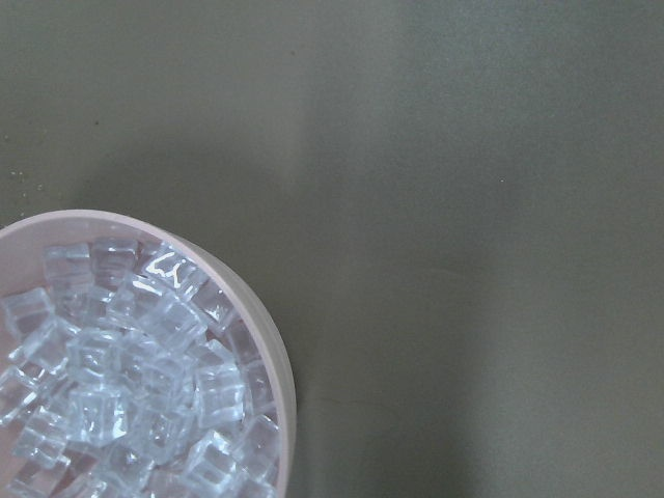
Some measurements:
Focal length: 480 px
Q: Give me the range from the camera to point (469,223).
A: 0.273 meters, roughly.
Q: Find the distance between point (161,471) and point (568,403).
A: About 0.223 meters, straight-line.
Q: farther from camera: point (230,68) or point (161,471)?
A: The more distant is point (230,68).
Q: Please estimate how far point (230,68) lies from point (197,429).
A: About 0.215 meters apart.
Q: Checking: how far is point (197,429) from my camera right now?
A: Approximately 0.250 meters.
